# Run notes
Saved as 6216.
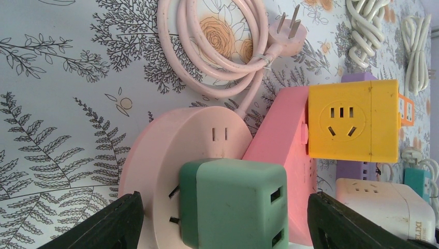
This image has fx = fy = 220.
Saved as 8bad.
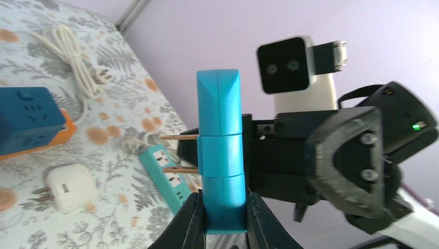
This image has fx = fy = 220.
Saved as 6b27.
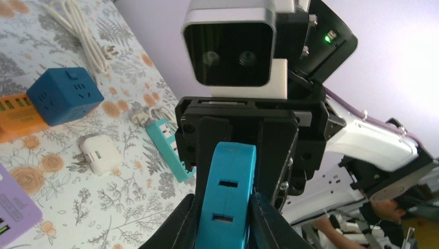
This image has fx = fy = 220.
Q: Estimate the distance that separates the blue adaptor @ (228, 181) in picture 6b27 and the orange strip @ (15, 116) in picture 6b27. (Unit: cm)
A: 33.1 cm
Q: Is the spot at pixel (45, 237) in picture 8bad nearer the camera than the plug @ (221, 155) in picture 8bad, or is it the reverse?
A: The plug @ (221, 155) in picture 8bad
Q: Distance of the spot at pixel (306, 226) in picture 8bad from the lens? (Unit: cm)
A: 68.9 cm
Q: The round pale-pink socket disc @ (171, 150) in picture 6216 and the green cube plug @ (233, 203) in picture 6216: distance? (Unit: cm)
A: 3.8 cm
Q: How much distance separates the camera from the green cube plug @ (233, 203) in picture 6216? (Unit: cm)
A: 8.8 cm
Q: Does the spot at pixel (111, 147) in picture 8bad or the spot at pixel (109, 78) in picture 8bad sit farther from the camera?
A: The spot at pixel (109, 78) in picture 8bad
